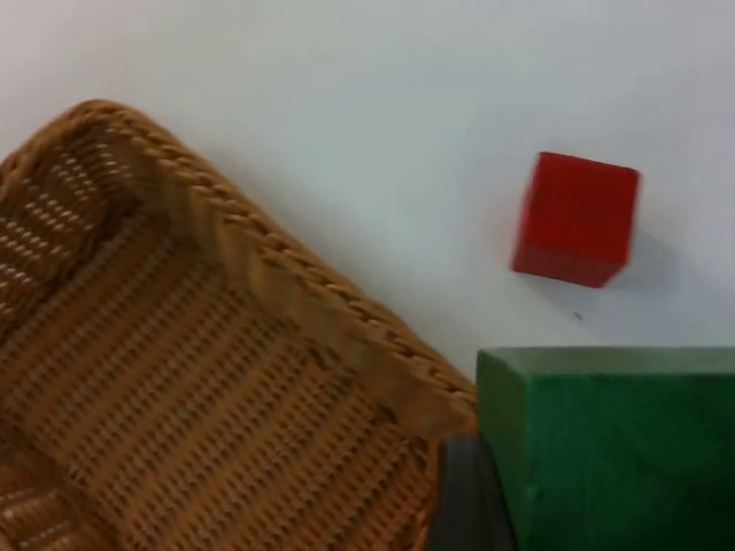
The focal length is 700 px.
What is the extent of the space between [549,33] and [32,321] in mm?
332

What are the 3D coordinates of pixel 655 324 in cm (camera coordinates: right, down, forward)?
(15.0, 1.5, 36.7)

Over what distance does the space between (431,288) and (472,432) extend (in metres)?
0.10

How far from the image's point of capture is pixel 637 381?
3.36 inches

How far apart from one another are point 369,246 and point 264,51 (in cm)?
13.9

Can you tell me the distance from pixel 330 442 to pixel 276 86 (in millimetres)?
210

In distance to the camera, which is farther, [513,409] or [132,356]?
[132,356]

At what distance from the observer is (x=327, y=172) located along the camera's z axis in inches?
15.73

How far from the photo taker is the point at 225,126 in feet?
1.35

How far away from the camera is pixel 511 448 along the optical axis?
0.10 metres

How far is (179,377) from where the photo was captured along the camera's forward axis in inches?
14.43

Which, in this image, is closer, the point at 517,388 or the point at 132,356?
the point at 517,388

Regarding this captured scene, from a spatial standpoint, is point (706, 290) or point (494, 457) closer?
point (494, 457)

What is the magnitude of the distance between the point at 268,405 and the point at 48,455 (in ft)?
0.38

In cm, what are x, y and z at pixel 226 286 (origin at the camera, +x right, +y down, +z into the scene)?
(-7.5, -0.5, 37.6)

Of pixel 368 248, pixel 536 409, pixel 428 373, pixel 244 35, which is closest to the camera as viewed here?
pixel 536 409

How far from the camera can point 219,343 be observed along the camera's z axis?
369mm

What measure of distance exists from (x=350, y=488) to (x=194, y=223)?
0.16 meters

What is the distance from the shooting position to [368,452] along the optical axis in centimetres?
34.9

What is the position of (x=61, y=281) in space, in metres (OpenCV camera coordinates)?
(-0.165, -0.007, 0.382)

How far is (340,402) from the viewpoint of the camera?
356mm

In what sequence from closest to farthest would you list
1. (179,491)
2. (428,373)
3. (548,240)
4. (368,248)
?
1. (428,373)
2. (548,240)
3. (179,491)
4. (368,248)

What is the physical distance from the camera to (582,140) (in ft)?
1.29
